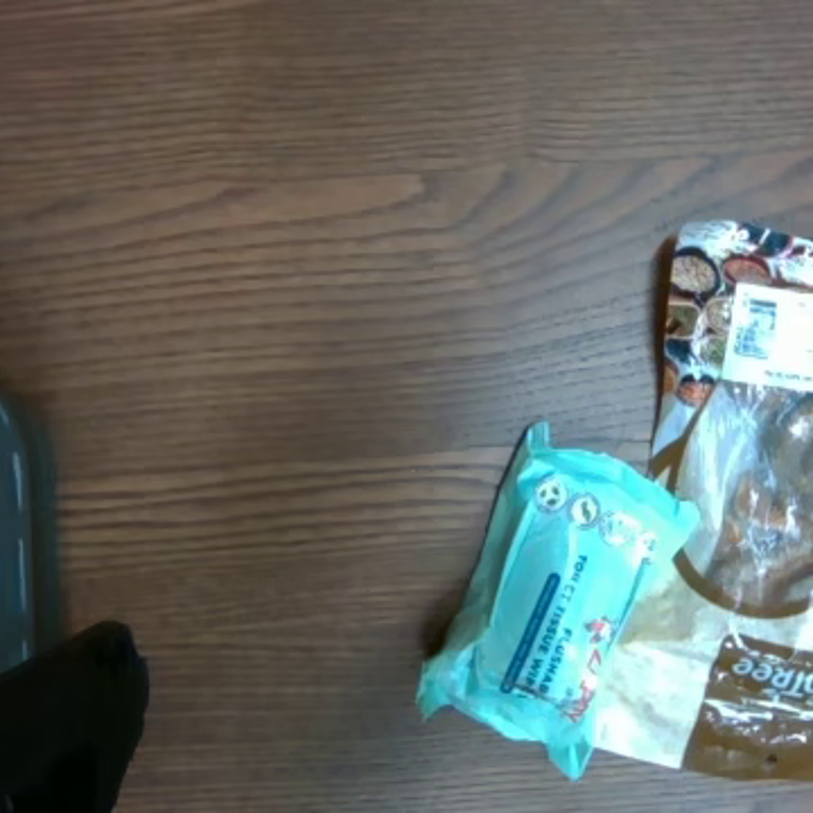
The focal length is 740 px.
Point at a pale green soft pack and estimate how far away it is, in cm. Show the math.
Pixel: (588, 529)
Edges: (497, 727), (618, 462)
Span in pixels = √((618 − 497)² + (727 − 462)²) = 291 px
Real span ≈ 11.6 cm
Depth = focal length × real span ÷ span in pixels = 740 × 11.6 ÷ 291 = 29.5 cm
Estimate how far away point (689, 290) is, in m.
0.303
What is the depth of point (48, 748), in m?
0.074
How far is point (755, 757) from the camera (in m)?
0.301
